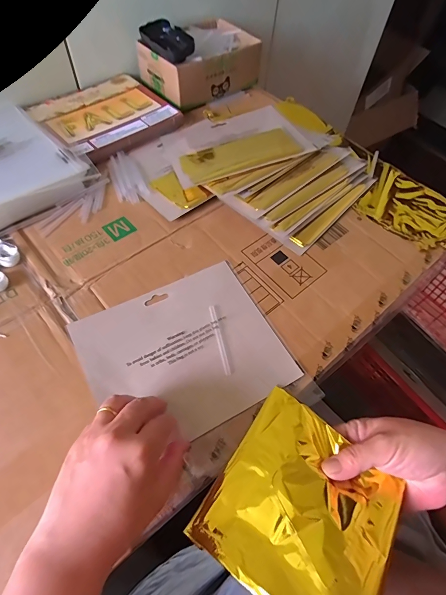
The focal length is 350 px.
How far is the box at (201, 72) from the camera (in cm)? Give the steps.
Edges: (140, 78), (262, 43)
Real span ≈ 22.6 cm
Span in the image = √((262 − 140)² + (78 − 43)²) = 127 px
Depth = focal length × real span ÷ span in the image = 350 × 22.6 ÷ 127 = 62.3 cm
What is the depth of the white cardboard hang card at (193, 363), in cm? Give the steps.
Edges: (93, 396), (269, 324)
Real span ≈ 20.0 cm
Span in the image = √((269 − 93)² + (396 − 324)²) = 190 px
Depth = focal length × real span ÷ span in the image = 350 × 20.0 ÷ 190 = 36.8 cm
